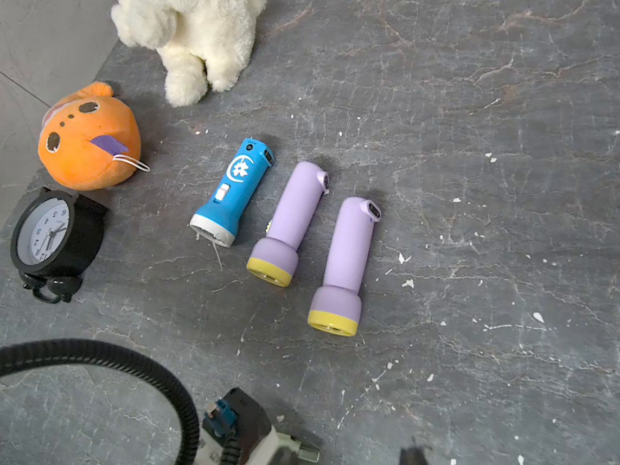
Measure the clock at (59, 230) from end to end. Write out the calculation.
Real size ≈ 13.6 cm
Opposite edges: (30, 290), (78, 195)
Apparent size = √((78 − 30)² + (290 − 195)²) = 106 px
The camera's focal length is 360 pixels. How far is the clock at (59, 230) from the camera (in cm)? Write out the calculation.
Distance = focal length × real size ÷ apparent size = 360 × 13.6 ÷ 106 = 46.2 cm
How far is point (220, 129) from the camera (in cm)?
47.1
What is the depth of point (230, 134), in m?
0.463
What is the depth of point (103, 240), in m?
0.471
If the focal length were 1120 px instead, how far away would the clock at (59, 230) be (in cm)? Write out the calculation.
Distance = focal length × real size ÷ apparent size = 1120 × 13.6 ÷ 106 = 143.7 cm
